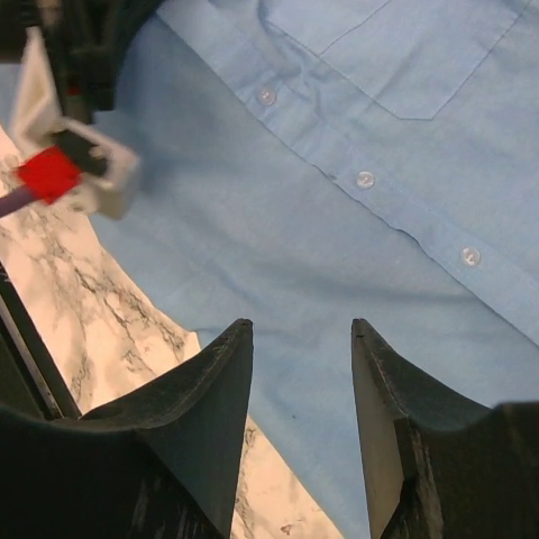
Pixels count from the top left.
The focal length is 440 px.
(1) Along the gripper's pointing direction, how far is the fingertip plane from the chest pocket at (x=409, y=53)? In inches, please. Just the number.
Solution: 7.6
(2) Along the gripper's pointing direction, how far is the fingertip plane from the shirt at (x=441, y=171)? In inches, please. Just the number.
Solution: 5.4
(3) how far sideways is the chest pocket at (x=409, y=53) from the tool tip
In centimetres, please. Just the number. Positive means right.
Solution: +6.3
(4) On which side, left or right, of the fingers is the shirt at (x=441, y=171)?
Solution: right
